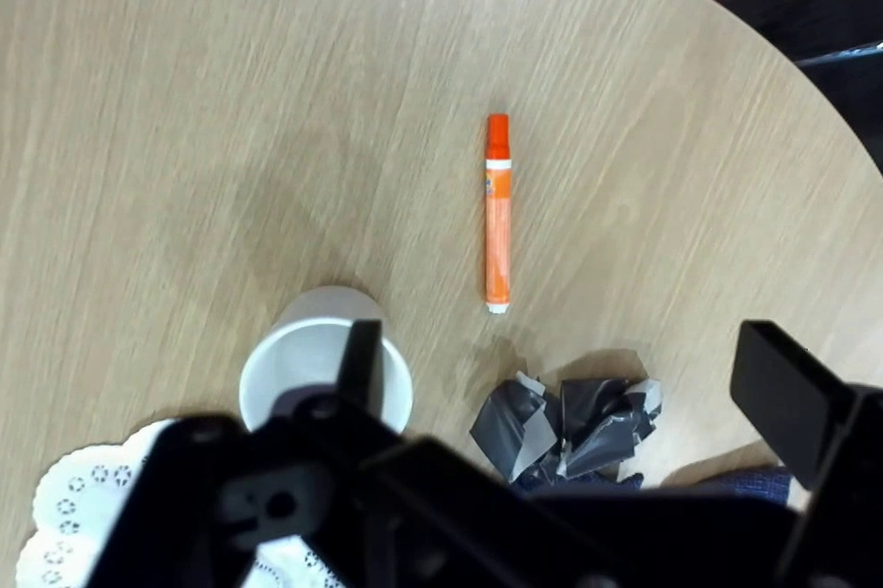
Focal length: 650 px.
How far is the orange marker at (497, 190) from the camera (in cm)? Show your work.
True span: about 13.1 cm
Edges: (496, 313), (498, 114)
Span in the image = sqrt((498 - 496)^2 + (313 - 114)^2) = 199 px
Distance = focal length * true span / span in the image = 650 * 13.1 / 199 = 42.8 cm
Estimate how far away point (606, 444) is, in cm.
47.1
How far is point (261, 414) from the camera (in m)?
0.359
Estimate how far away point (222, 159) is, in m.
0.402
